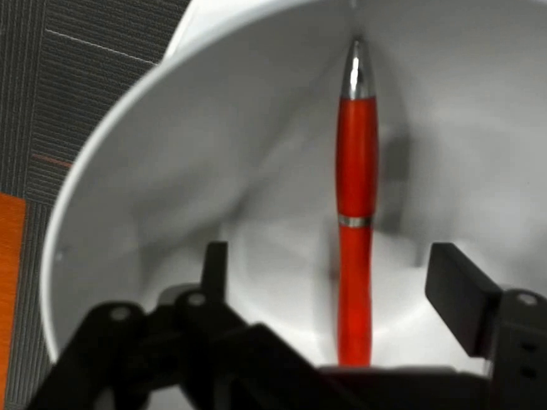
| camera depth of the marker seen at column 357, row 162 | 14.4 cm. |
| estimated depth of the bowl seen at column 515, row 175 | 15.7 cm. |
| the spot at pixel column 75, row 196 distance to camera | 10.6 cm. |
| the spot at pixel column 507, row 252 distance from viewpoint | 17.3 cm. |
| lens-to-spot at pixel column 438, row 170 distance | 16.6 cm. |
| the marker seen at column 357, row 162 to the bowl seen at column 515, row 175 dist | 5.5 cm. |
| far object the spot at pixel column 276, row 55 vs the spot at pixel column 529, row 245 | The spot at pixel column 529, row 245. |
